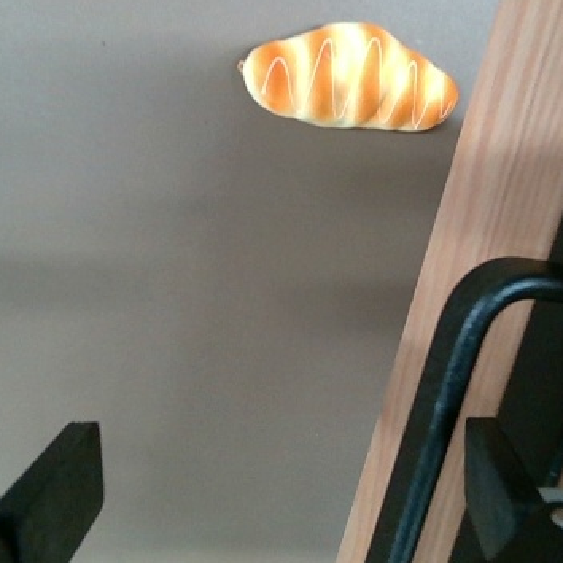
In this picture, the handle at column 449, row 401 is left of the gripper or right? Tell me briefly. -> Looks like right.
